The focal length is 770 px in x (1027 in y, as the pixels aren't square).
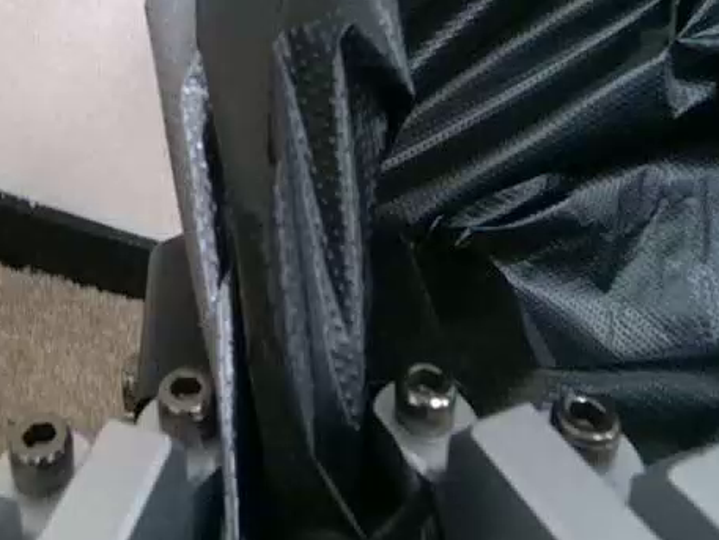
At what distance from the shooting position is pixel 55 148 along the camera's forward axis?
556mm

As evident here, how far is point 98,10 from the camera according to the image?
0.496 m

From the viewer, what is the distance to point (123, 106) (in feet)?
1.797

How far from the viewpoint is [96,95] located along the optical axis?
0.536 meters

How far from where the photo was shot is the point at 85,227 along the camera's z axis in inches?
23.62

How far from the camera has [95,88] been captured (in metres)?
0.532

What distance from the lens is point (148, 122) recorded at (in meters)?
0.558

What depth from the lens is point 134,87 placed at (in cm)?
54.0

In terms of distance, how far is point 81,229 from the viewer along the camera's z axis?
0.599 metres
